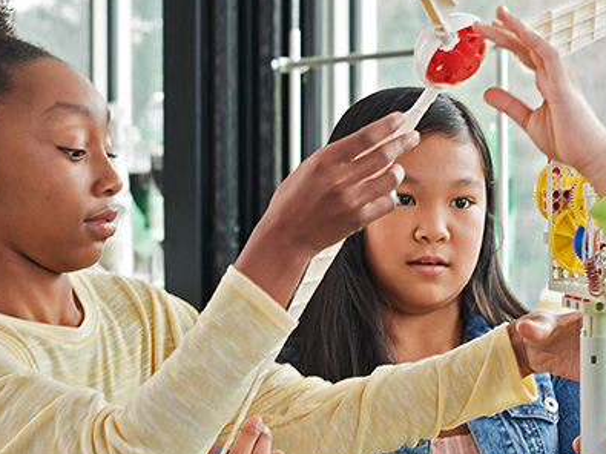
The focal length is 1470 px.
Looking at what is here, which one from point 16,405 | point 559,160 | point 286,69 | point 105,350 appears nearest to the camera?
point 559,160

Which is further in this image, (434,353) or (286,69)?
(286,69)

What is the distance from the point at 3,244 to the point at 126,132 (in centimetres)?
160

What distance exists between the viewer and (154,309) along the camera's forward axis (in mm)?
973

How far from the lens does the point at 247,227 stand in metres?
1.90

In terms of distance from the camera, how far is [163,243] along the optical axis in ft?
6.42

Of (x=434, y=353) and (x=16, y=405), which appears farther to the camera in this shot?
(x=434, y=353)

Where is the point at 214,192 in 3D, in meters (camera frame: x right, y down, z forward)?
(-0.10, -0.04, 1.86)

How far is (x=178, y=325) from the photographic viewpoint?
0.97 meters

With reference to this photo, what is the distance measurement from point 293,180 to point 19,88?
22 centimetres

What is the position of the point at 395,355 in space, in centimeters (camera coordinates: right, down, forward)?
(7, 9, 104)

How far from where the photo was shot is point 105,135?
889 millimetres

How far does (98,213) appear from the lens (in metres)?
0.87

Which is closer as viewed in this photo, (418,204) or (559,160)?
(559,160)

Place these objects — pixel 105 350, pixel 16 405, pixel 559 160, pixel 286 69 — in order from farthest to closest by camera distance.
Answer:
pixel 286 69 > pixel 105 350 > pixel 16 405 > pixel 559 160

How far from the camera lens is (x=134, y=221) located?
2326 mm

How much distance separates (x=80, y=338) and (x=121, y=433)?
19 cm

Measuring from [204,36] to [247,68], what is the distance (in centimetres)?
7

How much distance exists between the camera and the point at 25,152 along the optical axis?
857mm

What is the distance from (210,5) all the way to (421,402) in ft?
3.48

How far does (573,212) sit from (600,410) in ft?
0.31

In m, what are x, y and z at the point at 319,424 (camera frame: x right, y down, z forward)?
(0.01, 0.12, 0.93)

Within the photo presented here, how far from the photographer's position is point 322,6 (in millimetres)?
2116
